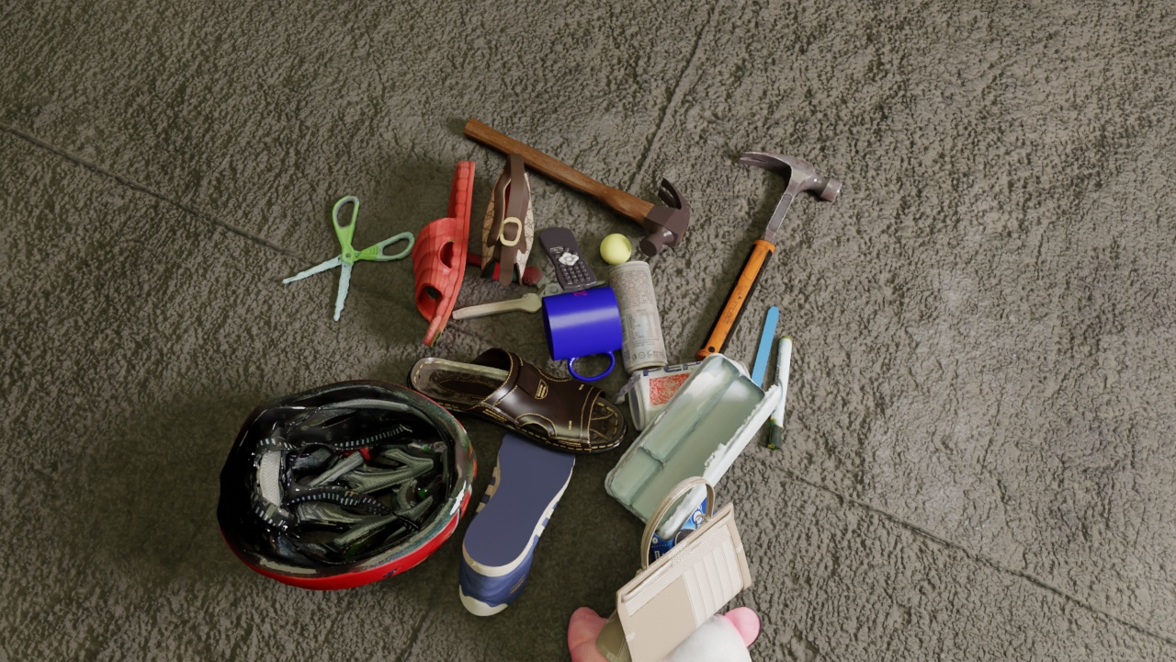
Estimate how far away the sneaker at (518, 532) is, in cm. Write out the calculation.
Edge pixels: (540, 445), (473, 614)
Physical size parallel to the image plane ~ 20.7 cm
Size in pixels = sqrt((540 - 473)**2 + (614 - 445)**2) = 182 px
Focal length ~ 840 px
Depth = focal length * physical size / size in pixels = 840 * 20.7 / 182 = 95.5 cm
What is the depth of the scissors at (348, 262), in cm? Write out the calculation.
Edge pixels: (398, 233), (338, 320)
Physical size parallel to the image plane ~ 13.3 cm
Size in pixels = sqrt((398 - 338)**2 + (320 - 233)**2) = 106 px
Depth = focal length * physical size / size in pixels = 840 * 13.3 / 106 = 105.4 cm
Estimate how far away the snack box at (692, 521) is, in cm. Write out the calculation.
Edge pixels: (640, 546), (714, 490)
Physical size parallel to the image plane ~ 11.0 cm
Size in pixels = sqrt((714 - 640)**2 + (546 - 490)**2) = 93 px
Depth = focal length * physical size / size in pixels = 840 * 11.0 / 93 = 99.4 cm
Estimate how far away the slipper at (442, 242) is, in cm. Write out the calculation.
Edge pixels: (457, 163), (442, 331)
Physical size parallel to the image plane ~ 20.7 cm
Size in pixels = sqrt((457 - 442)**2 + (331 - 163)**2) = 169 px
Depth = focal length * physical size / size in pixels = 840 * 20.7 / 169 = 102.9 cm
